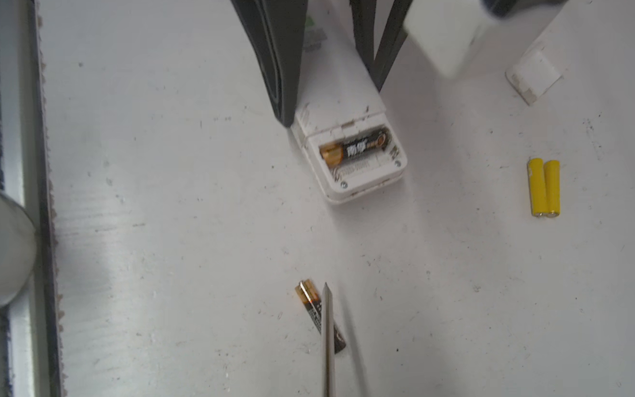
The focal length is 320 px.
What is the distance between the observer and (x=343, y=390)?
175 mm

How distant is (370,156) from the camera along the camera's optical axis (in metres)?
0.192

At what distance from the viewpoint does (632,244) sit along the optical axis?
0.271 metres

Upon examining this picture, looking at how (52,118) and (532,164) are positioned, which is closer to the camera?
(52,118)

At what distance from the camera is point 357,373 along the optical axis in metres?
0.180

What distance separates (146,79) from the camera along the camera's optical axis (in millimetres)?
220

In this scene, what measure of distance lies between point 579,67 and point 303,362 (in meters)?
0.376

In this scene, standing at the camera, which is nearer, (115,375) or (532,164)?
(115,375)

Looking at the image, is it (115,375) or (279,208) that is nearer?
(115,375)

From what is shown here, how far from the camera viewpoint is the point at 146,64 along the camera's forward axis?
22.4cm

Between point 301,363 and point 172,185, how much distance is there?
0.126 meters

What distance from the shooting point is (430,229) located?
228 mm

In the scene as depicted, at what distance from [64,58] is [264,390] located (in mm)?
226

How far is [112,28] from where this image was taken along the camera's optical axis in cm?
22.9

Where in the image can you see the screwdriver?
[327,365]

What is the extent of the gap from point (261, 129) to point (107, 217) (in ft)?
0.353

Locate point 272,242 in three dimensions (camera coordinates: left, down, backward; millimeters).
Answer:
(27, 27, -199)

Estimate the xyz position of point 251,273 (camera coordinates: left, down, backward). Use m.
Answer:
(0.039, 0.043, -0.189)
